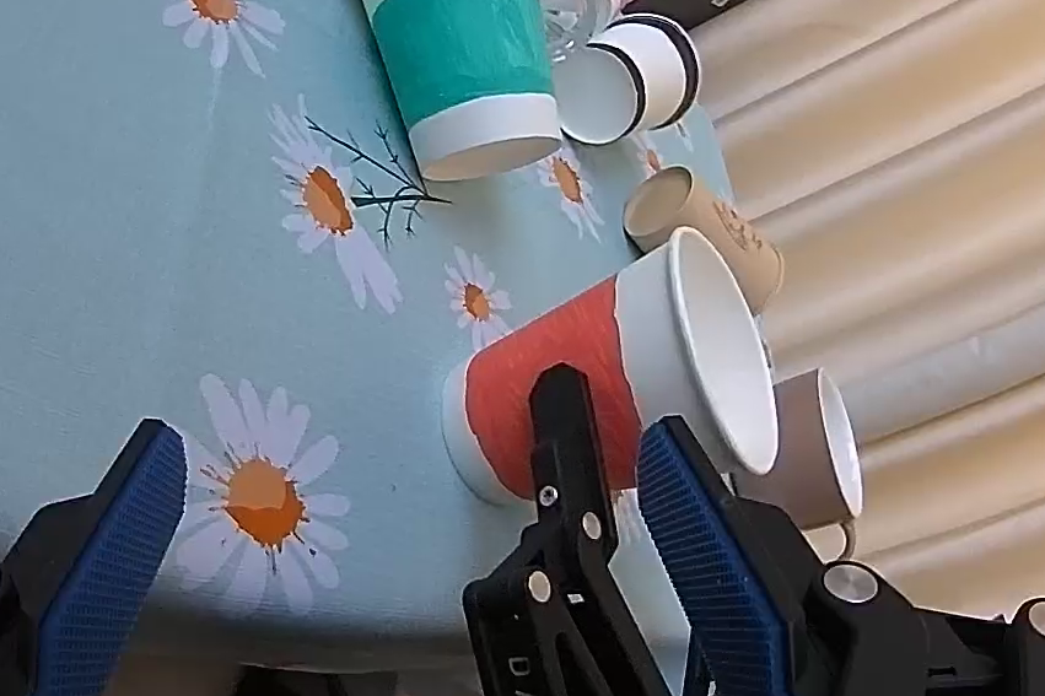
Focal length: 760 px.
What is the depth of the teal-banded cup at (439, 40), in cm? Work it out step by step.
Actual size ≈ 6.0 cm
Endpoints: (380, 52), (541, 21)
Apparent size = √((541 - 380)² + (52 - 21)²) = 164 px
Distance = focal length · actual size / apparent size = 760 · 6.0 / 164 = 27.8 cm
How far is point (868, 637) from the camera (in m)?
0.061
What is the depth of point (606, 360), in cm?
20.2
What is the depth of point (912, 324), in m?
0.900
